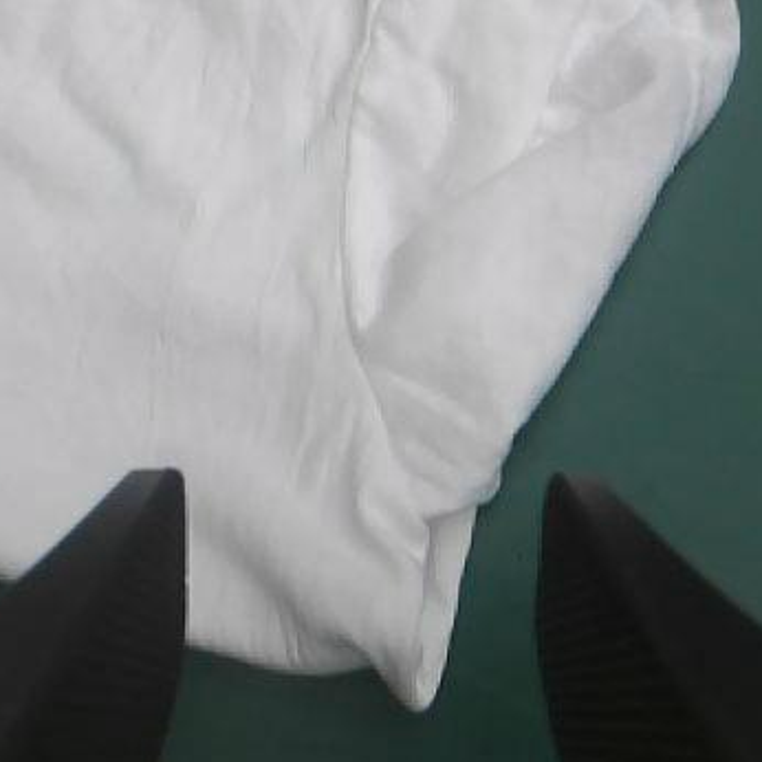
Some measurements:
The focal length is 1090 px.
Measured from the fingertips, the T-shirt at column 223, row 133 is 213 mm away.
